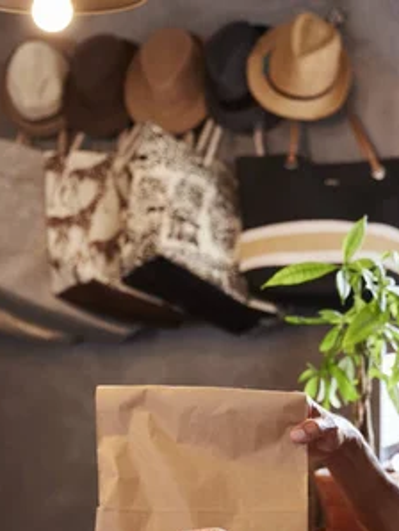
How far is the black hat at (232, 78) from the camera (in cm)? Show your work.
Edge pixels: (232, 21), (245, 134)
Real span ≈ 32.6 cm
Apparent span = √((245 − 232)² + (134 − 21)²) = 114 px
Focal length ≈ 1330 px
Depth = focal length × real span / apparent span = 1330 × 32.6 / 114 = 380.3 cm
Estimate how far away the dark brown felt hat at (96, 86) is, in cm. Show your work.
Edge pixels: (103, 34), (94, 138)
Real span ≈ 31.4 cm
Apparent span = √((103 − 94)² + (138 − 34)²) = 104 px
Depth = focal length × real span / apparent span = 1330 × 31.4 / 104 = 401.6 cm
